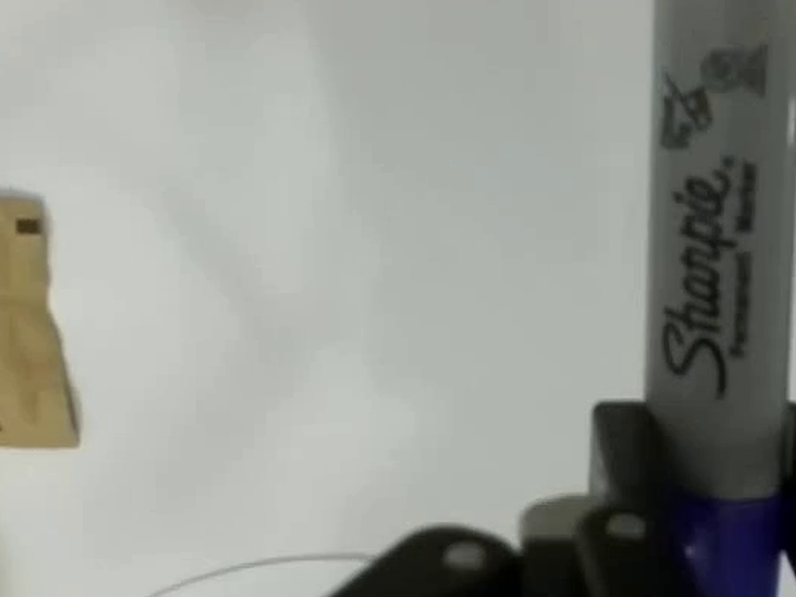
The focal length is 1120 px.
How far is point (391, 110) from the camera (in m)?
0.250
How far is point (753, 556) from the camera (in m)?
0.162
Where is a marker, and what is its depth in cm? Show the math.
Position in the image: (723, 196)
Edge pixels: (651, 250), (793, 254)
Apparent size = sqrt((793 - 651)^2 + (254 - 250)^2) = 142 px
Actual size ≈ 1.9 cm
Distance = focal length * actual size / apparent size = 1120 * 1.9 / 142 = 15.0 cm
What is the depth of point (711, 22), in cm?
14.6
